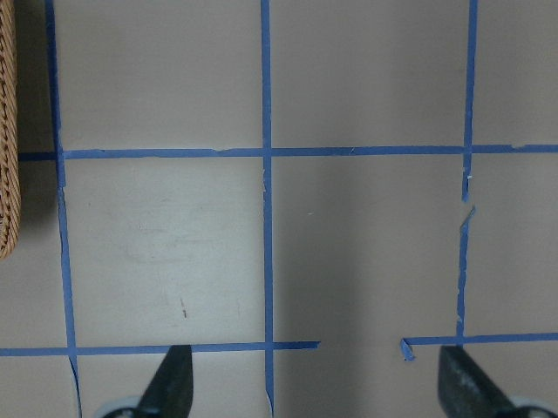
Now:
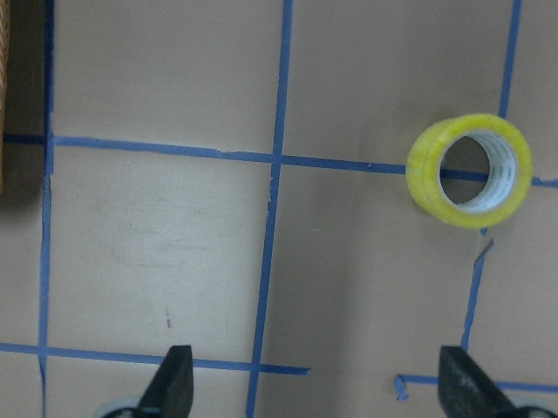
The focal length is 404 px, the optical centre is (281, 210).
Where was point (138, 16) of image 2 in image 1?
[129, 36]
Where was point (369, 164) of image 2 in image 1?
[352, 148]
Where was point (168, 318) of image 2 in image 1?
[184, 308]
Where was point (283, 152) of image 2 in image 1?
[272, 145]
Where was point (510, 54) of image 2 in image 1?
[471, 34]
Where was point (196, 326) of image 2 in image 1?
[210, 313]
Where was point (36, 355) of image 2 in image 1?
[67, 356]
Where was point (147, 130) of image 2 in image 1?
[147, 137]
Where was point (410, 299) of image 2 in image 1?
[404, 268]
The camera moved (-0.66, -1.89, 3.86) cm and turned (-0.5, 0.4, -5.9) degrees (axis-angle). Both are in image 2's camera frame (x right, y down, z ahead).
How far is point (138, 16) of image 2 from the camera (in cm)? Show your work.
Match in image 1: (129, 36)
Lens distortion: small
Without the rotation = (129, 36) rotated by (0.5, -0.4, 5.9) degrees = (144, 16)
Disparity in x = 144 − 138 = 6 px, too small to triangulate
Estimated depth ≈ 41.0 cm
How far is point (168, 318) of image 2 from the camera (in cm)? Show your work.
Match in image 1: (184, 308)
Lens distortion: small
Without the rotation = (184, 308) rotated by (0.5, -0.4, 5.9) degrees = (172, 294)
Disparity in y = 294 − 318 = -24 px
Pixels from centre = 294 − 210 = 84 px
Depth = (focal length × move down − pixels from centre × move ahead) ÷ disparity = (404 × (-1.89) − 84 × 3.86) ÷ (-24) = (-763.56 − 324.24) ÷ (-24) = -1087.8 ÷ (-24) = 45.3 cm
